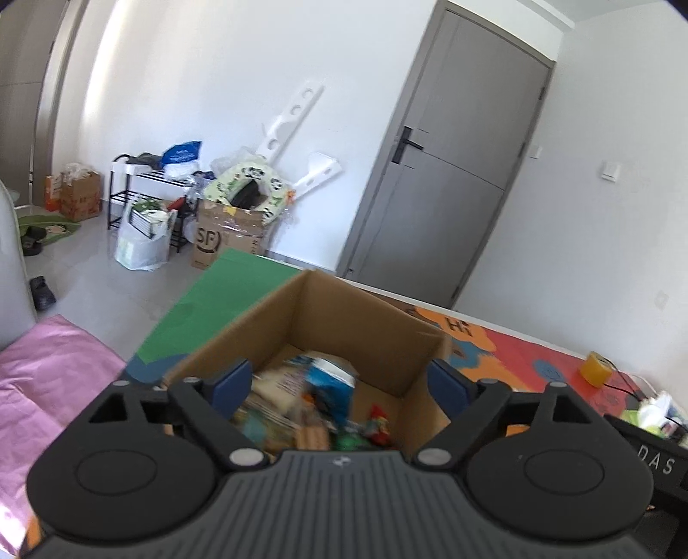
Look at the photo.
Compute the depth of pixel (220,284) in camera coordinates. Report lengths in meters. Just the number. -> 0.429
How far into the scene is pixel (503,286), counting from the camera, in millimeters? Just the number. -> 1662
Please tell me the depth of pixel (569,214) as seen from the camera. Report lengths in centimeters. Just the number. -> 122.3
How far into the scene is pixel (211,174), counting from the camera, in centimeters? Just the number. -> 154.6
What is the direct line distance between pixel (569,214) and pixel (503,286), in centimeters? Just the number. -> 58.3
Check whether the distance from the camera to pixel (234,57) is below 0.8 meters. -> No.
